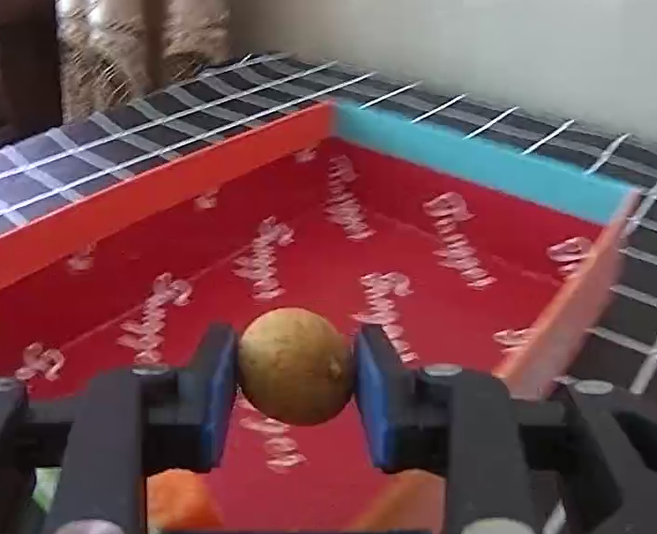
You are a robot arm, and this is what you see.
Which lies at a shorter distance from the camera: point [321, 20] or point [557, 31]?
point [557, 31]
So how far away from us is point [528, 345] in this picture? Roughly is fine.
189 mm
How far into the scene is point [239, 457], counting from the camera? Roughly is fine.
223 mm
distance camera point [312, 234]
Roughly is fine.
345 mm
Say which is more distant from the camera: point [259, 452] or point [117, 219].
point [117, 219]
